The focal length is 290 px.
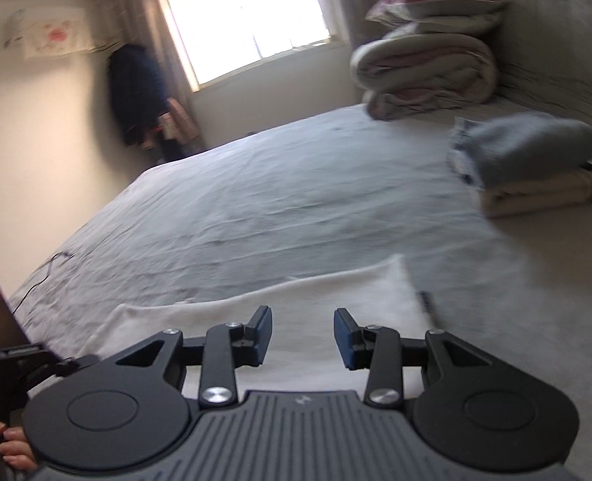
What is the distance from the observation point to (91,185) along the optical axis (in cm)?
182.2

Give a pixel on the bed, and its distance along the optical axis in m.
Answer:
(280, 201), 0.507 m

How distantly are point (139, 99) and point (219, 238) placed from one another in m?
2.26

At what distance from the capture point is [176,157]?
247.4 centimetres

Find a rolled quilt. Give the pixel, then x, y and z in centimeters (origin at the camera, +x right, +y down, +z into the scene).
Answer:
(421, 70), at (39.7, -54.7, 72.9)

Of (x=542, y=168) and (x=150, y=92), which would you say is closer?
(x=542, y=168)

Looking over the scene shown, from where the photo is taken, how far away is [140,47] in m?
1.91

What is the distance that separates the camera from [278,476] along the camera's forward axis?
0.04 metres

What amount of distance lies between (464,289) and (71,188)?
7.723ft

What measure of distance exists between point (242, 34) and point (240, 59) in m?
0.25

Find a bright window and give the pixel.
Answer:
[253, 24]

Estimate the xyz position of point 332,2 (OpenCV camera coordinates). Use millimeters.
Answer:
(282, -1934, 1696)

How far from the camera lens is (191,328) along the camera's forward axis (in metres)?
0.24

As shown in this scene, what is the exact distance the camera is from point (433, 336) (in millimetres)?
81

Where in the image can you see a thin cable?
(34, 285)

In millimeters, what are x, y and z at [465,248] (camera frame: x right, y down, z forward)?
(171, 7, 251)

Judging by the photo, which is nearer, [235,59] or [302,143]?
[302,143]

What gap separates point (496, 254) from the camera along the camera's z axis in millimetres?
227

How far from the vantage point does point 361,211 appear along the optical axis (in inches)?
15.07

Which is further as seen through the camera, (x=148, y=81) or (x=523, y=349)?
(x=148, y=81)

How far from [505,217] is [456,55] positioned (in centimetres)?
74.2
